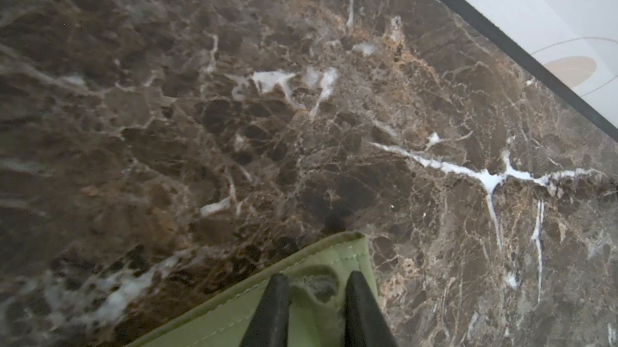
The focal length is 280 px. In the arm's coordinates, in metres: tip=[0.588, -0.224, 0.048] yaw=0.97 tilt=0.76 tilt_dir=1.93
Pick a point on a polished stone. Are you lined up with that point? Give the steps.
Polished stone: at (201, 90)
Going straight down, the gripper lands at: (283, 270)
Offset right in the picture ≈ -0.036 m
Offset up in the picture ≈ 0.069 m
Picture right, in the arm's axes = (cos(yaw), sin(yaw)) = (cos(0.97), sin(0.97)) = (0.565, 0.825)
Picture up, in the arm's axes = (-sin(yaw), cos(yaw)) = (-0.825, 0.565)
Move = offset right × picture right + offset up × picture up = -0.036 × (0.565, 0.825) + 0.069 × (-0.825, 0.565) = (-0.077, 0.009) m
Target = tip + move = (0.588, -0.224) + (-0.077, 0.009) = (0.511, -0.215) m
Length of the move = √((-0.077)² + 0.009²) = 0.078 m
Lined up (within 0.02 m)? 0.078 ≥ 0.02, so no
